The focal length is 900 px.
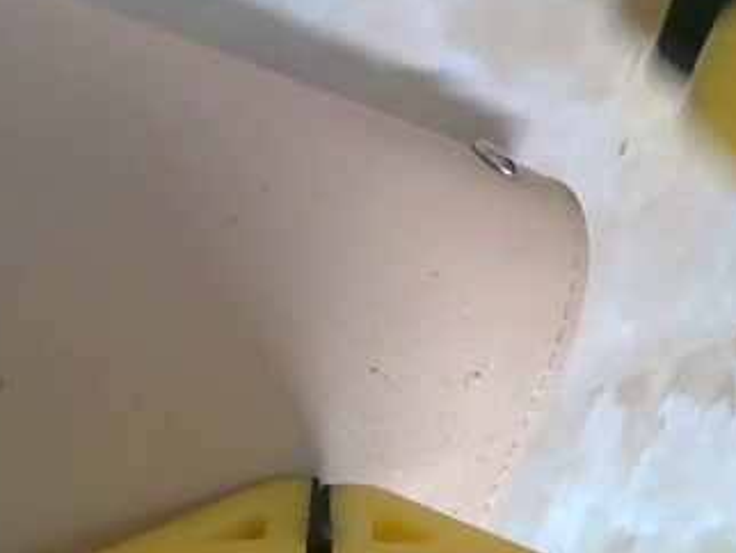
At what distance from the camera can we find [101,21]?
0.08 meters

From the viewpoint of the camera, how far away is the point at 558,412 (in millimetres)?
152

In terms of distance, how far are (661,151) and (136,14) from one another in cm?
9.2

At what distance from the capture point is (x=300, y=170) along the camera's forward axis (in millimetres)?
90

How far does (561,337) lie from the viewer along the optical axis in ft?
0.38

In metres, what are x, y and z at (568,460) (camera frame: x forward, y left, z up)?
(0.159, -0.034, -0.031)

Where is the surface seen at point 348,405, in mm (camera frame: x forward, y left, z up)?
(98, 2, -14)

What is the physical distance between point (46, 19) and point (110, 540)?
48 mm

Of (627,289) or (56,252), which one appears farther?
(627,289)

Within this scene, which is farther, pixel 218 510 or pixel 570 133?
pixel 570 133

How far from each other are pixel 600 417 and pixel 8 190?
11.6 centimetres

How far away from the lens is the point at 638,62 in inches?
5.22

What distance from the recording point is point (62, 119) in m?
0.07

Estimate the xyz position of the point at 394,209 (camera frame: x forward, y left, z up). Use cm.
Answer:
(9.8, -0.3, 0.7)

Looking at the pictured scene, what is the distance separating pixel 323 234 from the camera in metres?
0.09

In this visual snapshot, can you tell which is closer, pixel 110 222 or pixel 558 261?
pixel 110 222

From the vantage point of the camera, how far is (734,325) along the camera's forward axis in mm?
178

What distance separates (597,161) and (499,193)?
0.03 meters

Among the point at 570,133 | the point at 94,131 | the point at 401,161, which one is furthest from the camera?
the point at 570,133

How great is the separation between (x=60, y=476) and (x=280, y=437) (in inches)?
0.89

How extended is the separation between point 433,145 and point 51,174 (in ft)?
0.15

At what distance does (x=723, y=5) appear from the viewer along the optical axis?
119mm

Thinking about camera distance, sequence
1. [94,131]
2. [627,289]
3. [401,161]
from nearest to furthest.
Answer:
[94,131], [401,161], [627,289]
